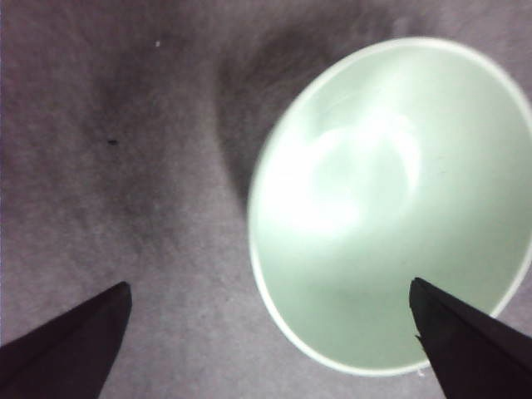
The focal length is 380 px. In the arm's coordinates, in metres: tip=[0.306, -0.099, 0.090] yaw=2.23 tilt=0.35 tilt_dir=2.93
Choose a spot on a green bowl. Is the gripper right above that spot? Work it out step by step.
Green bowl: pixel (392, 178)
Going straight down, the gripper lands at: (264, 276)
Gap right in the image: about 0.084 m
Gap up in the image: about 0.030 m
Image right, in the arm's axes = (cos(yaw), sin(yaw)) = (cos(2.23), sin(2.23)) = (-0.612, 0.790)
Image up, in the arm's axes = (-sin(yaw), cos(yaw)) = (-0.790, -0.612)
Move = gap right * image right + gap up * image up = 0.084 * (-0.612, 0.790) + 0.030 * (-0.790, -0.612) = (-0.075, 0.048) m
Goal = tip + move = (0.306, -0.099) + (-0.075, 0.048) = (0.231, -0.051) m
Length of the move = sqrt((-0.075)^2 + 0.048^2) = 0.089 m
Lined up (within 0.02 m)? 0.089 >= 0.02, so no
